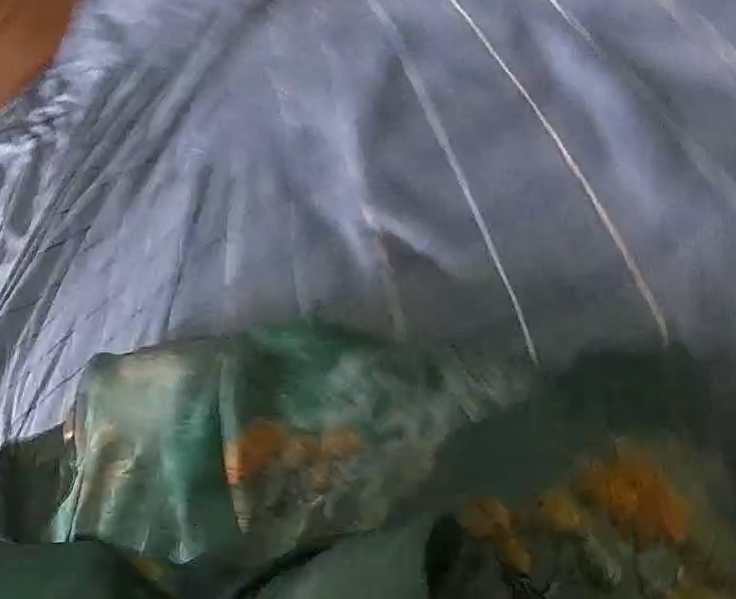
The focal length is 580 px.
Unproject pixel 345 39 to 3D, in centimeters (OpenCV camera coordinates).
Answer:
(-1.0, -20.3, 42.4)

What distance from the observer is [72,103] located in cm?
113.2

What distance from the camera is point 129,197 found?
52.2 cm

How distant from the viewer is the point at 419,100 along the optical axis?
311mm

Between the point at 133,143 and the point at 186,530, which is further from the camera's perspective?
the point at 133,143

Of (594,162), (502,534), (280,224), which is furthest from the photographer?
(280,224)

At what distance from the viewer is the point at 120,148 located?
2.121ft

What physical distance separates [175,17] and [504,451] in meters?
1.050

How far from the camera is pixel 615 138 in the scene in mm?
218

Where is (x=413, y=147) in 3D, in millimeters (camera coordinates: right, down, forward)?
(24, -77, 289)

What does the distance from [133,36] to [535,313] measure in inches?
44.87

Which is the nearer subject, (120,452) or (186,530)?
(186,530)

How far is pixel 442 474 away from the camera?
14.7cm

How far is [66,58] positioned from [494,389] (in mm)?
1432

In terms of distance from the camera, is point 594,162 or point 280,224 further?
point 280,224

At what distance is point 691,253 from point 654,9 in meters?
0.151

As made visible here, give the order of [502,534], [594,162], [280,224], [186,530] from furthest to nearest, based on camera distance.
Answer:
[280,224] > [594,162] > [186,530] > [502,534]

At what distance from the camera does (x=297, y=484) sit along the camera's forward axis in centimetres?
15.6

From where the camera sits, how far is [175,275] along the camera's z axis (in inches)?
14.84

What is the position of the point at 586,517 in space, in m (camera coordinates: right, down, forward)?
(0.053, 0.047, 0.124)

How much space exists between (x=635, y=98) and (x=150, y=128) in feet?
1.747

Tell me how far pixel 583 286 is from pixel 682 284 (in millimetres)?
35

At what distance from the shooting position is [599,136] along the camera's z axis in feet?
0.733
